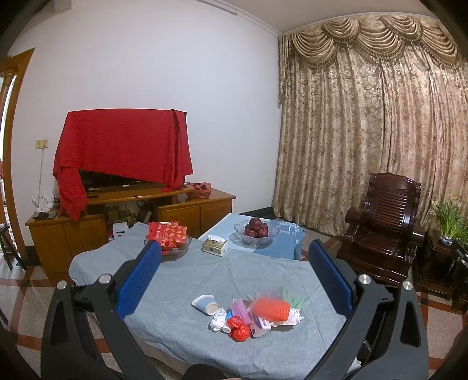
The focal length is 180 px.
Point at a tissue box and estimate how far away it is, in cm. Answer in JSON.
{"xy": [215, 246], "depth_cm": 88.3}
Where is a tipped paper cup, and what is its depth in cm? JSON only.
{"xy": [205, 304], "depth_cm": 50.2}
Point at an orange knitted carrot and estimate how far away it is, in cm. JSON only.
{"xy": [271, 310], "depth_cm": 43.4}
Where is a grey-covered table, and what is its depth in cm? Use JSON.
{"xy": [181, 295], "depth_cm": 57.4}
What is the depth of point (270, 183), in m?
2.919
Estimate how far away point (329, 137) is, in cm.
219.6
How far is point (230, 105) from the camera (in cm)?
215.4
